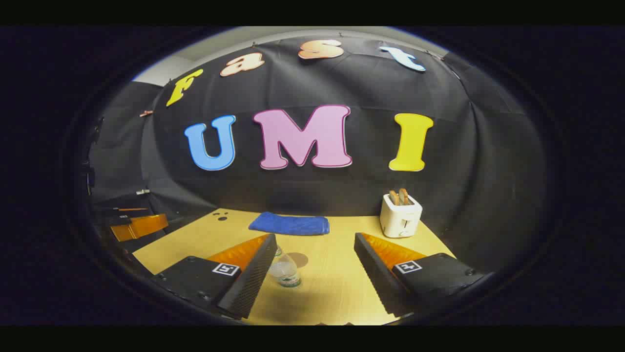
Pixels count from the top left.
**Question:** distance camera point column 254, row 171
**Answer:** It's 22.8 inches away.

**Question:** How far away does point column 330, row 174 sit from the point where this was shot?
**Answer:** 22.2 inches from the camera.

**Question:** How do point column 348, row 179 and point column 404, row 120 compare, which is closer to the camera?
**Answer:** Point column 404, row 120 is nearer.

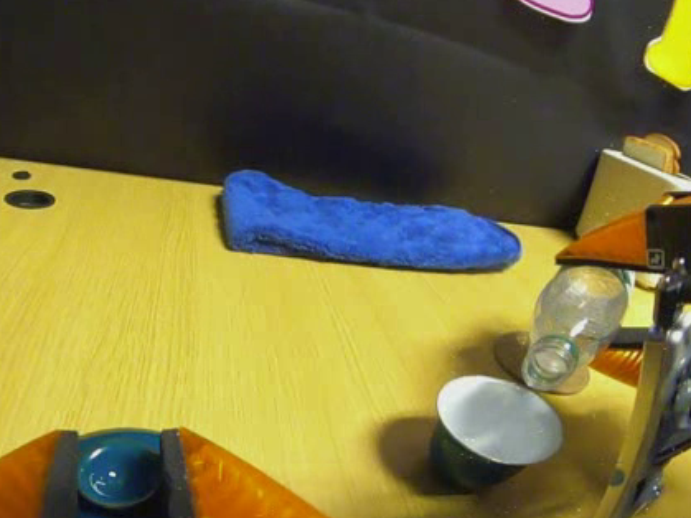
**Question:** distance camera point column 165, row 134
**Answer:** It's 23.9 inches away.

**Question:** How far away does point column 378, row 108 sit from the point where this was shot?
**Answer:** 25.7 inches from the camera.

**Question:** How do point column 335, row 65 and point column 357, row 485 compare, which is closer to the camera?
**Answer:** Point column 357, row 485 is nearer.

